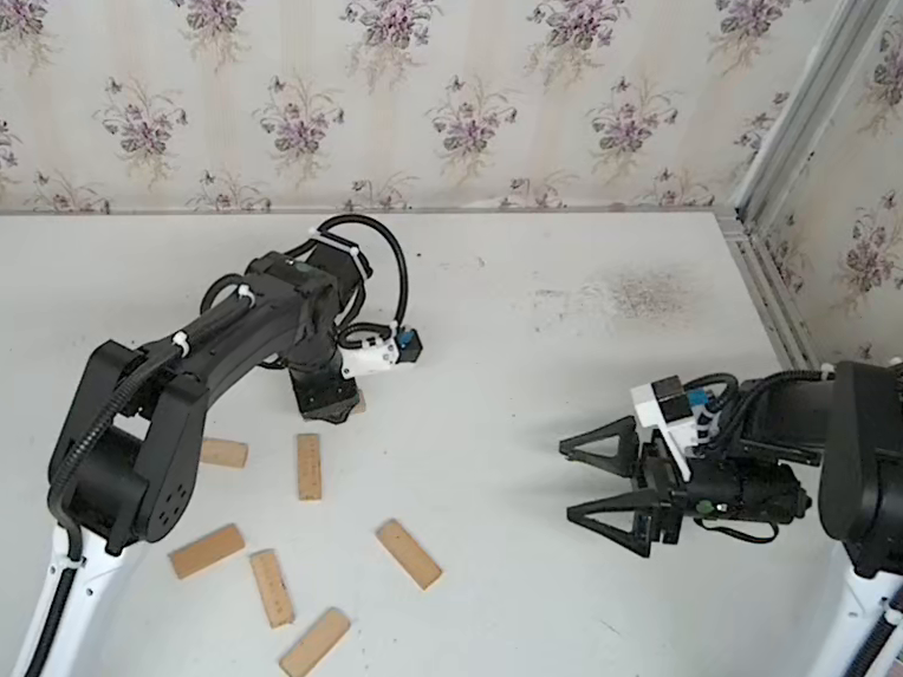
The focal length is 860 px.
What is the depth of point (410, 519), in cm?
93.4
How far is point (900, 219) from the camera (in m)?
1.001
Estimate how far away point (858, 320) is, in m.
1.073
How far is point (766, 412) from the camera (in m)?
0.765
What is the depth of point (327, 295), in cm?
79.0
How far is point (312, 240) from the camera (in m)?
0.892
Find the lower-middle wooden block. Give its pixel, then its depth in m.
(275, 598), 0.873 m
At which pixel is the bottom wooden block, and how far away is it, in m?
(301, 658), 0.837 m
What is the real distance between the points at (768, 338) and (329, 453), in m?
0.591
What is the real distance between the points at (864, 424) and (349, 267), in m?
0.466
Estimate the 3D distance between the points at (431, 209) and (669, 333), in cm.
37.1
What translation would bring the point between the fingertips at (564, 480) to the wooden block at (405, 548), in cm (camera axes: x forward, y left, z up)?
6.8, 14.8, -8.7
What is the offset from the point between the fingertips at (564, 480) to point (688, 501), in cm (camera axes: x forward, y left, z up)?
-6.0, -9.6, -0.7
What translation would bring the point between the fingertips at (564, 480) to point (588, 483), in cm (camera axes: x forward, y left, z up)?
12.2, -6.1, -3.0
